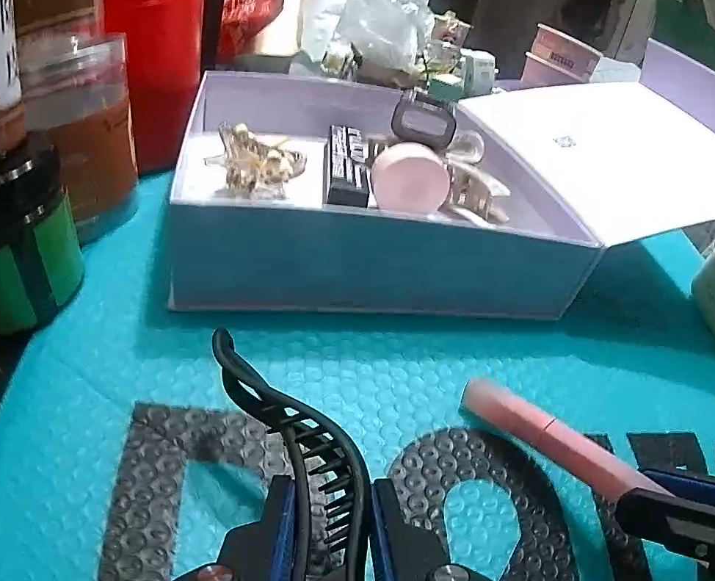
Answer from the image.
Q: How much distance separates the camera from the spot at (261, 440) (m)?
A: The spot at (261, 440) sits about 0.157 meters away.
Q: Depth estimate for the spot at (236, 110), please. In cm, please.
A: 34.5 centimeters or so.
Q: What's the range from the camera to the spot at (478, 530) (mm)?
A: The camera is 147 millimeters from the spot at (478, 530).
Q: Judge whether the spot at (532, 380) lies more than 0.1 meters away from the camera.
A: Yes
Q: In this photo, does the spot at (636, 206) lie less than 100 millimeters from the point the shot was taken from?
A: No
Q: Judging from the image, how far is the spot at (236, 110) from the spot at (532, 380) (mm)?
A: I get 300 millimeters.
